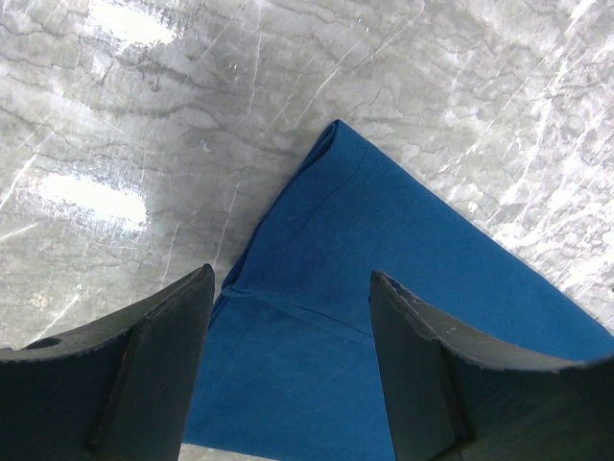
Which has more distance from the camera: point (104,354) or point (478,227)? Return JSON.

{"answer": "point (478,227)"}

Which has more distance from the camera: point (160,75) or point (500,198)? Return JSON.

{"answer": "point (500,198)"}

Which has more distance from the camera: point (324,237) or point (276,40)? Return JSON.

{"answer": "point (324,237)"}

